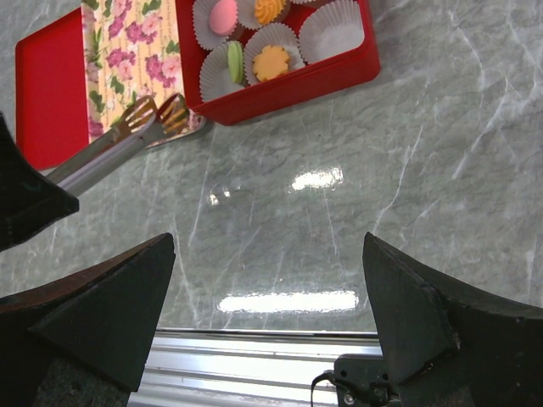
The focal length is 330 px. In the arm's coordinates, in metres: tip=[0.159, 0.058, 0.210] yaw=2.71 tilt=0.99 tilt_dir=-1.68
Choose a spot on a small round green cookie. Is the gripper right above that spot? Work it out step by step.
Small round green cookie: at (234, 47)
Spot straight below the gripper: (365, 228)
Error right in the image ≈ -0.134 m
Error up in the image ≈ 0.200 m
Image right, in the arm's axes = (cos(yaw), sin(yaw)) = (cos(2.71), sin(2.71)) = (-0.908, 0.418)
Image up, in the arm's axes = (-sin(yaw), cos(yaw)) = (-0.418, -0.908)
Move = error right × image right + error up × image up = -0.134 × (-0.908, 0.418) + 0.200 × (-0.418, -0.908) = (0.038, -0.238) m
New position = tip + move = (0.159, 0.058) + (0.038, -0.238) = (0.197, -0.180) m
Distance to move = √(0.038² + (-0.238)²) = 0.241 m
Lined up (within 0.02 m)? 0.241 ≥ 0.02, so no
